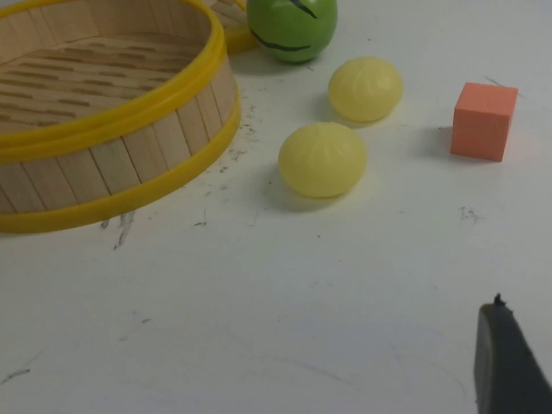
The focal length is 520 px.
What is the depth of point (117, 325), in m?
0.26
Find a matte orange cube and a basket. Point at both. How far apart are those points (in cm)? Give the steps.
Matte orange cube: at (487, 101), depth: about 32.9 cm
Basket: at (117, 82), depth: about 39.3 cm
Offset across the image: about 26.3 cm
Depth offset = 39.3 - 32.9 = 6.4 cm
Total distance = sqrt(offset across the image^2 + depth offset^2) = sqrt(26.3^2 + 6.4^2) = 27.1 cm
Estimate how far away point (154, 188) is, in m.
0.33
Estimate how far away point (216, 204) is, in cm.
32.6
